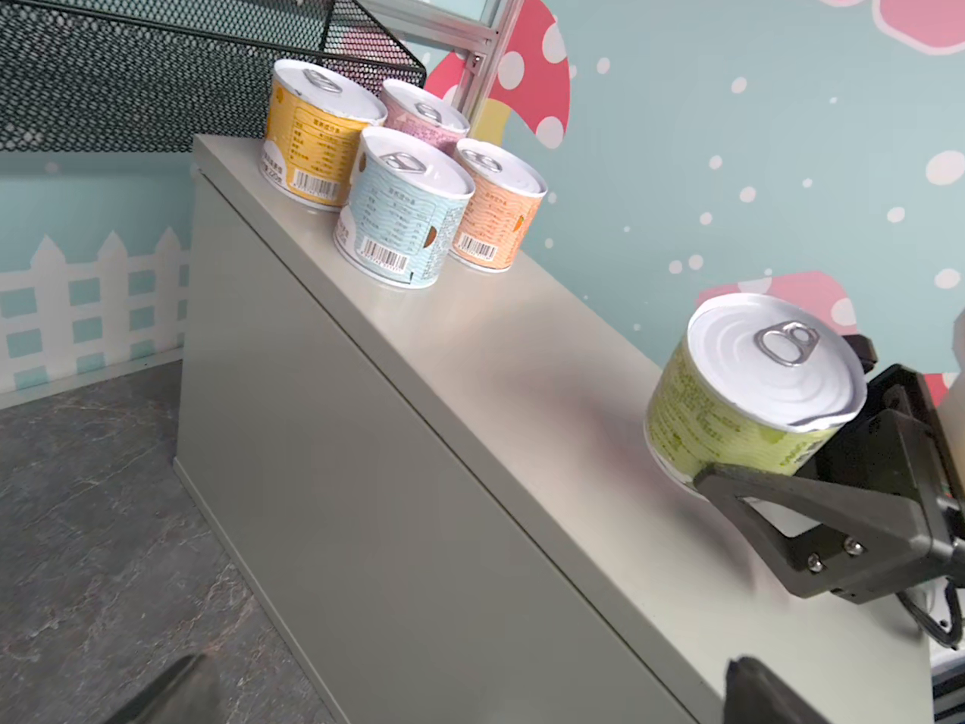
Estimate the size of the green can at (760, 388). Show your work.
Real span ≈ 8.0 cm
Edge pixels: (713, 464), (807, 313)
Span in pixels = √((807 - 713)² + (464 - 313)²) = 178 px
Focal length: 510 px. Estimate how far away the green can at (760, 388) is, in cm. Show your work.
Distance = focal length · real span / span in pixels = 510 · 8.0 / 178 = 22.9 cm
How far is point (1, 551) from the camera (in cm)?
44.6
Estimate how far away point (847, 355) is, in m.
0.225
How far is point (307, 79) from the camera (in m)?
0.331
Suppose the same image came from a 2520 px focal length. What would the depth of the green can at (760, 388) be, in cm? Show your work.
Distance = focal length · real span / span in pixels = 2520 · 8.0 / 178 = 113.3 cm
